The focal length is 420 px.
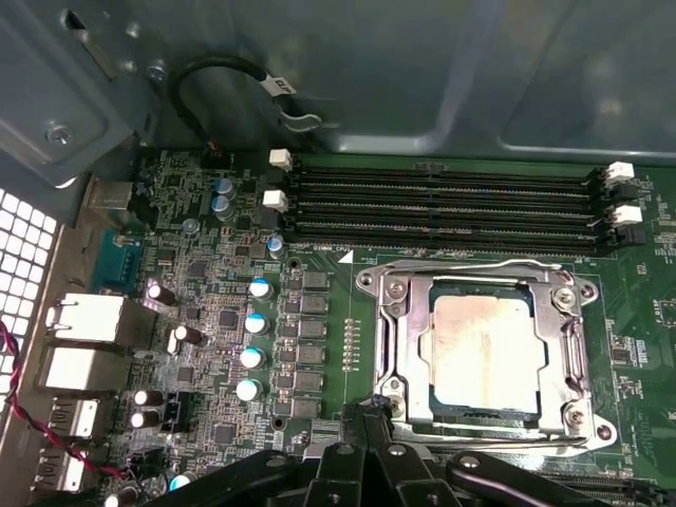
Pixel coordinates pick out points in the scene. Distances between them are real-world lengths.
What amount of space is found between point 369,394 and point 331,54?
5.18 inches

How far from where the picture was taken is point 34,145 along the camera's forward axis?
0.131 m

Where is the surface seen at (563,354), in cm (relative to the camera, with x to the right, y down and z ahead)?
(9.1, 3.8, 16.6)

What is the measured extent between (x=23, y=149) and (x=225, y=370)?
107 mm

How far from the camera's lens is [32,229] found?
5.72 inches

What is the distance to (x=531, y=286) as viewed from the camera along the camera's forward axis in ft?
0.577

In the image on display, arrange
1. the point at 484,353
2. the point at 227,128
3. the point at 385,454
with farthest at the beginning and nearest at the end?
the point at 227,128, the point at 484,353, the point at 385,454

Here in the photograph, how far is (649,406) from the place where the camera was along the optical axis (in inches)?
6.51

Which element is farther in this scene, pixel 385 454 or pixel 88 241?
pixel 88 241

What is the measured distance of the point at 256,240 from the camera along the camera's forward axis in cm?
19.3

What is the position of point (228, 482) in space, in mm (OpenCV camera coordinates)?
(-23, 48, 90)

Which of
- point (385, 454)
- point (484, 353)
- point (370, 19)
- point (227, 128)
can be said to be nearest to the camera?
point (385, 454)

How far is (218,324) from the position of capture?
182 mm

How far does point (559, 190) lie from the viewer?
193 millimetres

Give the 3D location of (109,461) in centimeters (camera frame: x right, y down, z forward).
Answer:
(-9.1, 8.0, 16.5)

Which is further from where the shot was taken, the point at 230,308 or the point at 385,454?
the point at 230,308

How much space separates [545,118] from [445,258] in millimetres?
72

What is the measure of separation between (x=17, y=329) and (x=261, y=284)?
0.283 feet

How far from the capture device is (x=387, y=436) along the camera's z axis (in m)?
0.119

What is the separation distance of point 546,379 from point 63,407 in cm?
18.6

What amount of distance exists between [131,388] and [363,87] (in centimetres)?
15.7

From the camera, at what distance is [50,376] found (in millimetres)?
149

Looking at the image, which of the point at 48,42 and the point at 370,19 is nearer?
the point at 48,42
